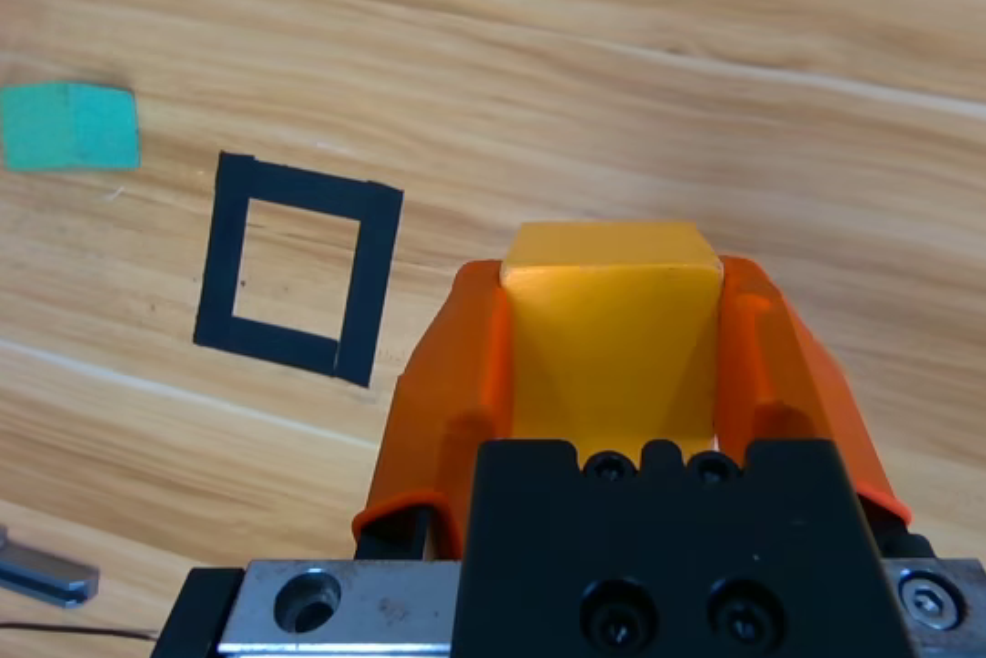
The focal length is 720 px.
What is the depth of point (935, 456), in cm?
32.0
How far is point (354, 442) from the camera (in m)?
0.367
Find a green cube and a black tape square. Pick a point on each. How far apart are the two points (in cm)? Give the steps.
Green cube: pixel (59, 124), depth: about 33.6 cm
Black tape square: pixel (245, 179), depth: about 36.6 cm
Gap across the image: about 7.9 cm
Depth gap = 36.6 - 33.6 = 3.0 cm
Distance = sqrt(gap across the image^2 + depth gap^2) = sqrt(7.9^2 + 3.0^2) = 8.5 cm
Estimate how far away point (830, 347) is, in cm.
32.5
